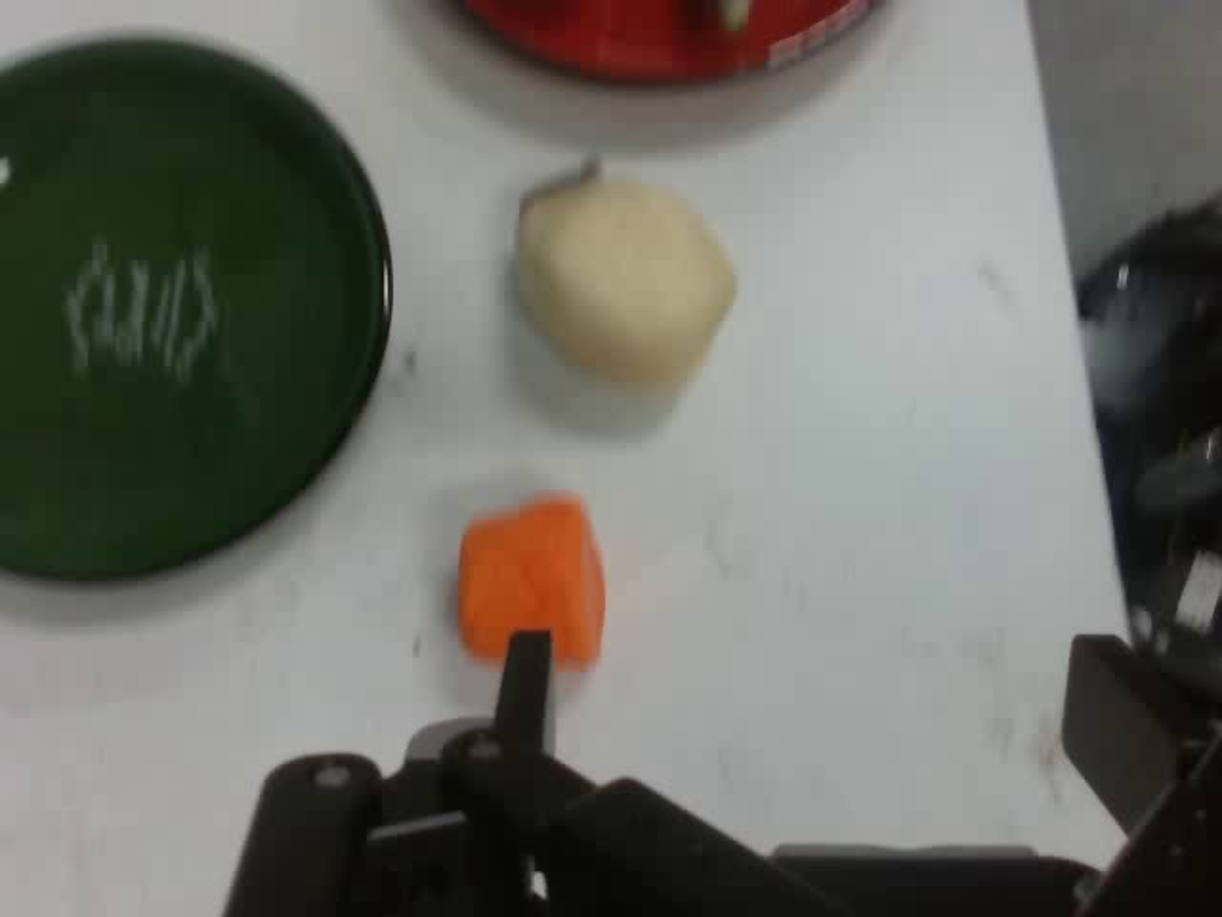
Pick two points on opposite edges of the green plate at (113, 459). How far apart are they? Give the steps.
Real span: about 20.6 cm
Edges: (196, 44), (196, 558)
Apparent span = 558 - 44 = 514 px
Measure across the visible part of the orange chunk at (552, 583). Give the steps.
Real span: about 5.5 cm
Edges: (457, 583), (604, 583)
Apparent span = 604 - 457 = 147 px
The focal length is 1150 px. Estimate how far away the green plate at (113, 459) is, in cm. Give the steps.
Depth = focal length * real span / apparent span = 1150 * 20.6 / 514 = 46.1 cm
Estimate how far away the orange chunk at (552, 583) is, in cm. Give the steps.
Depth = focal length * real span / apparent span = 1150 * 5.5 / 147 = 43.0 cm
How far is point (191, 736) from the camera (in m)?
0.453
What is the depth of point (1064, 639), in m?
0.456
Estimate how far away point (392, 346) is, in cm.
48.3
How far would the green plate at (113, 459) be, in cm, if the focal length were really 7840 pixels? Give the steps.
Depth = focal length * real span / apparent span = 7840 * 20.6 / 514 = 314.2 cm
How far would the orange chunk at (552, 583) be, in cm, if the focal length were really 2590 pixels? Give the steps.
Depth = focal length * real span / apparent span = 2590 * 5.5 / 147 = 96.9 cm
